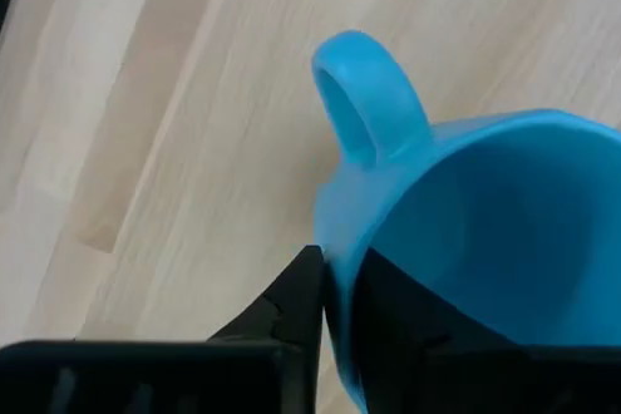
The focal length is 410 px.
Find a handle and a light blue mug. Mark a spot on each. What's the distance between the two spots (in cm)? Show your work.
Handle: pixel (369, 98), depth ≈ 9.1 cm
Light blue mug: pixel (523, 206), depth ≈ 12.4 cm
Difference across the image ≈ 5.9 cm
Depth difference = 12.4 - 9.1 = 3.3 cm
Distance = √(difference across the image² + depth difference²) = √(5.9² + 3.3²) = 6.8 cm
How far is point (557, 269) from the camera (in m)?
0.12
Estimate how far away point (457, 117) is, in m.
0.19
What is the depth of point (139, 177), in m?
0.34
